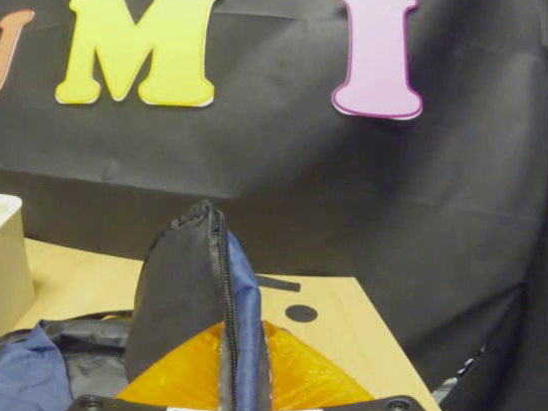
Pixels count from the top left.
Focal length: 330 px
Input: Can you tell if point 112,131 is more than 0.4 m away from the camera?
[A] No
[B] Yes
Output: B
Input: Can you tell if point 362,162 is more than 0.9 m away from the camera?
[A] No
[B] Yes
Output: A
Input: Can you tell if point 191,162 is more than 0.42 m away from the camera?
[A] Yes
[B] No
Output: A
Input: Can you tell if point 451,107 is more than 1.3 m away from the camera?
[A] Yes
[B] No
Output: B
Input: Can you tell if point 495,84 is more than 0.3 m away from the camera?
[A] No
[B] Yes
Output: B
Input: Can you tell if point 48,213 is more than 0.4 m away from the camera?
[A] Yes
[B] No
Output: A
